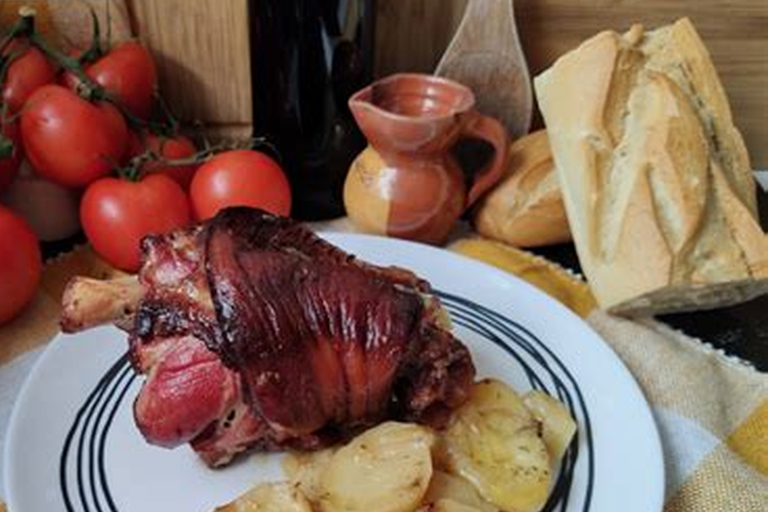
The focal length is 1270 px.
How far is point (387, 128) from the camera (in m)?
0.675
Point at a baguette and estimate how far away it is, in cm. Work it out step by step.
Location: (526, 199)
Edge pixels: (518, 245), (539, 130)
Size in the image = sqrt((539 - 518)^2 + (245 - 130)^2) = 117 px
True size ≈ 6.5 cm
Depth = focal length * true size / size in the image = 1270 * 6.5 / 117 = 70.6 cm
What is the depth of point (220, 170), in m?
0.712
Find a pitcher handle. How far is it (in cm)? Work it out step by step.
Location: (497, 159)
Edge pixels: (470, 205), (491, 118)
Size in the image = sqrt((491 - 470)^2 + (205 - 118)^2) = 89 px
True size ≈ 5.0 cm
Depth = focal length * true size / size in the image = 1270 * 5.0 / 89 = 71.3 cm
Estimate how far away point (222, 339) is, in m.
0.542
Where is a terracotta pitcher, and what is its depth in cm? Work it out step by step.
Location: (418, 155)
Edge pixels: (395, 235), (439, 78)
Size in the image = sqrt((439 - 395)^2 + (235 - 78)^2) = 163 px
True size ≈ 8.9 cm
Depth = focal length * true size / size in the image = 1270 * 8.9 / 163 = 69.3 cm
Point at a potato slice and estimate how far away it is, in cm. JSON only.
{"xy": [499, 450], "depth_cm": 54.9}
